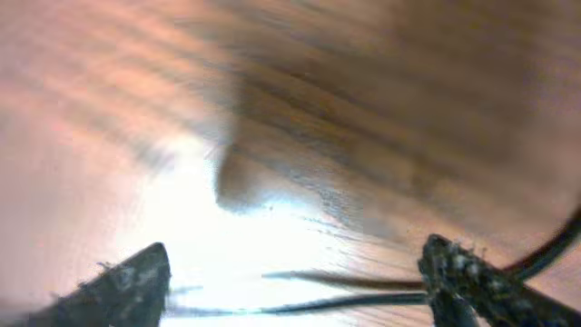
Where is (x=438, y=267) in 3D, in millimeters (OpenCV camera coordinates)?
(44, 31, 86)

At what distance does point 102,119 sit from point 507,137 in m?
0.161

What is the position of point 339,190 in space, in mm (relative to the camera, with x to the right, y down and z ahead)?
(21, 11, 120)

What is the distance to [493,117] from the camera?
0.110m

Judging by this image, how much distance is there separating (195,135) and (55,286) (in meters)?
0.104

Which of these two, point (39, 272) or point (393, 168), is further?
point (39, 272)

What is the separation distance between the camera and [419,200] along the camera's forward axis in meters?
0.118

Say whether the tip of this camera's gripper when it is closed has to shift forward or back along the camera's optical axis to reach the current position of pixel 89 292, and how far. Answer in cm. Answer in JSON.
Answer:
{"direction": "back", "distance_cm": 3.1}

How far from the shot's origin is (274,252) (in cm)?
12.8

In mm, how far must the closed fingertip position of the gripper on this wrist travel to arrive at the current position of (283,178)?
38

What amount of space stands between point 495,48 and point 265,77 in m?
0.084

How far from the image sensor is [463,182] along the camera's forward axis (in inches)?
4.55

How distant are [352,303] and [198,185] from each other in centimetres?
8.5

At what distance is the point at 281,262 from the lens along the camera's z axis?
0.421 feet

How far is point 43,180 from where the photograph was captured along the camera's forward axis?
129 mm

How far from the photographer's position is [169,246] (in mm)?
131

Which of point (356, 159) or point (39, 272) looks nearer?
point (356, 159)

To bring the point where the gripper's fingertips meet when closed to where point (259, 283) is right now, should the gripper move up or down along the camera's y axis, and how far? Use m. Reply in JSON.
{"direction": "down", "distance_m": 0.019}

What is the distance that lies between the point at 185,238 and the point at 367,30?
0.369ft

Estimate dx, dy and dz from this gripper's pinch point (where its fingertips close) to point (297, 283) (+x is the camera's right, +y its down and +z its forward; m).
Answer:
(0.004, 0.019, 0.035)

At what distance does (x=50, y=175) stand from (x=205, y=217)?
0.234 ft

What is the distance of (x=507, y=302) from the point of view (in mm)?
61

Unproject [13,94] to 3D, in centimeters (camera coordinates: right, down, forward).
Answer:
(-11.5, -2.8, 12.2)

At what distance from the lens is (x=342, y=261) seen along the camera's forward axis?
12.6 cm

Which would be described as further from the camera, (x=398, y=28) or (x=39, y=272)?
(x=39, y=272)
